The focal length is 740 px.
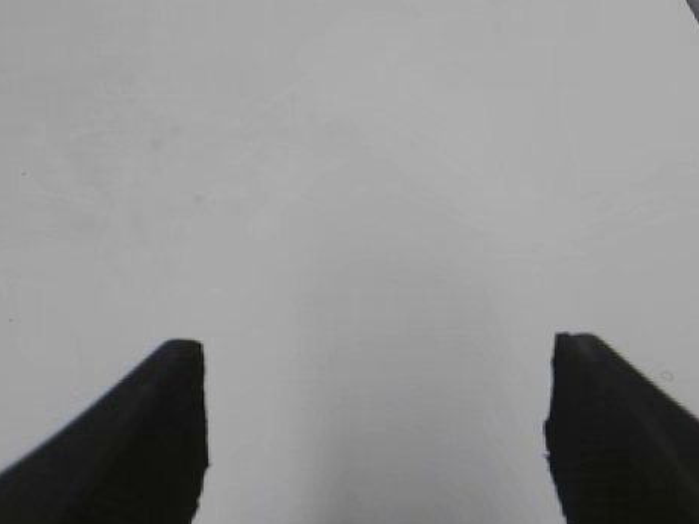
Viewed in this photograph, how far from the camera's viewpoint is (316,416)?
0.368m

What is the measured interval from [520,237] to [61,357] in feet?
0.836

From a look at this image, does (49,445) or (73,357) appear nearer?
(49,445)

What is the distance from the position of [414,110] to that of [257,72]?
110 mm

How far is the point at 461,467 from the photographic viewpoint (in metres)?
0.354

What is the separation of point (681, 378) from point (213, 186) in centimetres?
28.1

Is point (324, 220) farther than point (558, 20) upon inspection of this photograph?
No

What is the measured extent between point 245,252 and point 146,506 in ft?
1.083

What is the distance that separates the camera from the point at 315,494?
0.347 meters

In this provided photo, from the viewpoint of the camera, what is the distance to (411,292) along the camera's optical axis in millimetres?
409

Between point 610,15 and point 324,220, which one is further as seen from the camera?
point 610,15

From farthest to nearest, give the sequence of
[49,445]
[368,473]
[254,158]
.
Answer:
1. [254,158]
2. [368,473]
3. [49,445]

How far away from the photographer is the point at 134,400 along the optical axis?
9.8 cm

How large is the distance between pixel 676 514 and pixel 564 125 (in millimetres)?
436

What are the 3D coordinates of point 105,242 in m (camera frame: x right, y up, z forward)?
(-0.135, 0.011, 0.424)

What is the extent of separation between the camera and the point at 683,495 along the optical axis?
0.245 ft

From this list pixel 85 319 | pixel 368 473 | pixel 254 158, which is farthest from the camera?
pixel 254 158

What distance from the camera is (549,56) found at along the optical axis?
1.708 ft

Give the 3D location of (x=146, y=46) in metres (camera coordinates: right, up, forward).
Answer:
(-0.139, 0.148, 0.517)

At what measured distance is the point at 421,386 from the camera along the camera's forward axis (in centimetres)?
37.7

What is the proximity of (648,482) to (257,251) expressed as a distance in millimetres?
352

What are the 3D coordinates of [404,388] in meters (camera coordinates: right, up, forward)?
(0.028, -0.063, 0.377)

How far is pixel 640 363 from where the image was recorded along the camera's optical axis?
38.4cm
